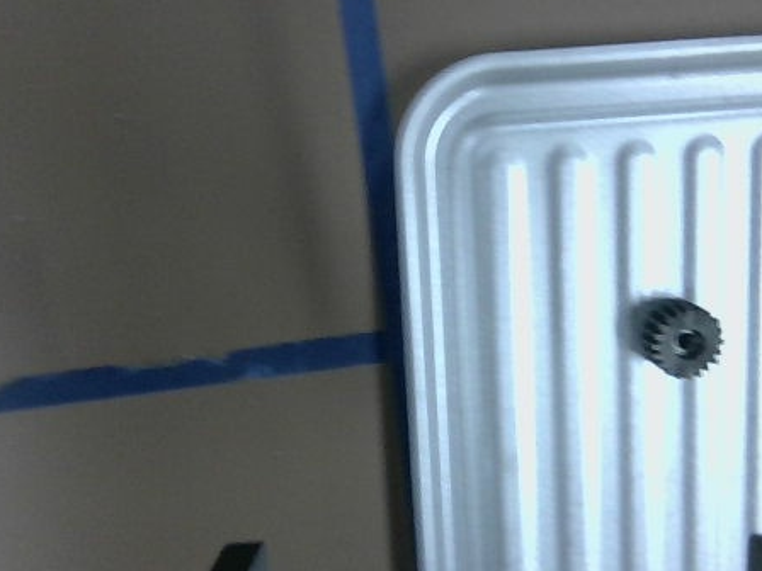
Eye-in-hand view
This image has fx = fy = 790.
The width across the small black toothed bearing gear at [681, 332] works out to 22 mm.
